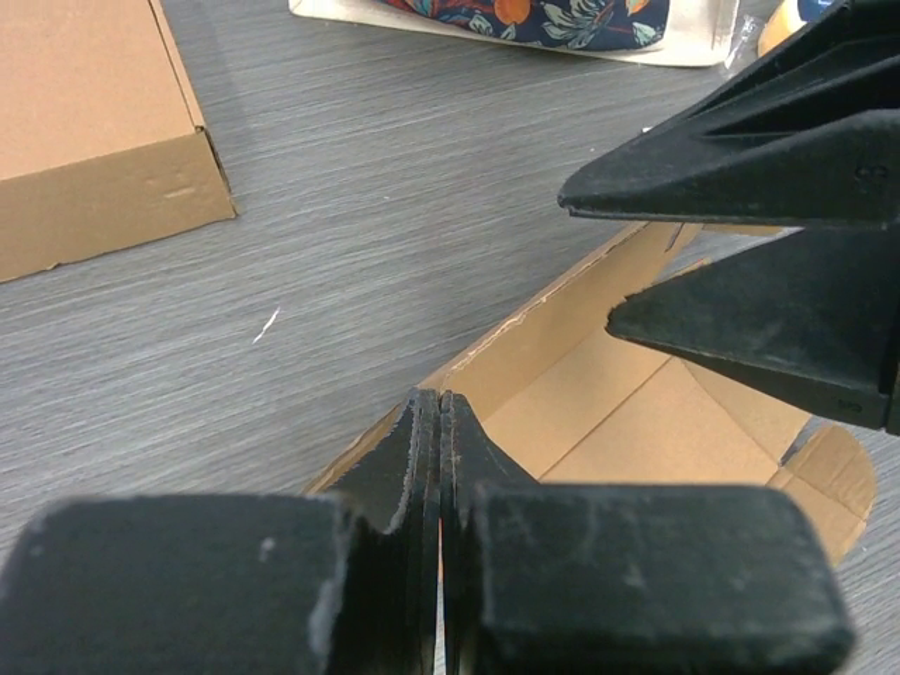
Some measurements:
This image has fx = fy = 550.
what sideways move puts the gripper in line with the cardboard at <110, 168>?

left: 16.7 centimetres

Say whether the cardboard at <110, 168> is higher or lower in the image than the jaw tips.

higher

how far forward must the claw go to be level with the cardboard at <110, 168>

about 16.3 centimetres

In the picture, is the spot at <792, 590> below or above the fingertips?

below

